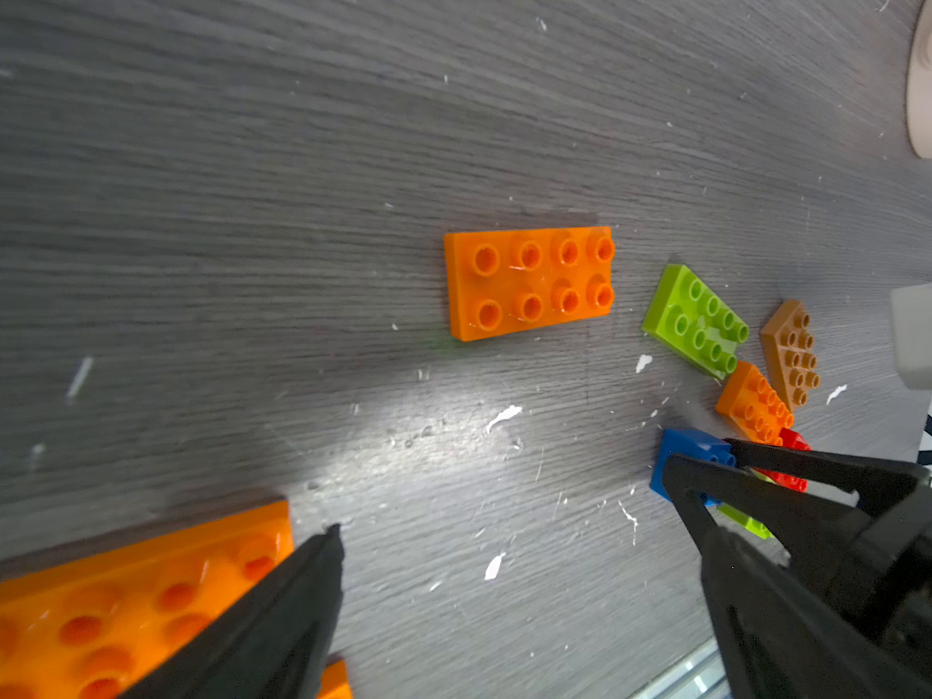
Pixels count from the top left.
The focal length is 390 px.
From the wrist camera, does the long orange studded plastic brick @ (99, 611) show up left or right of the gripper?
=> Left!
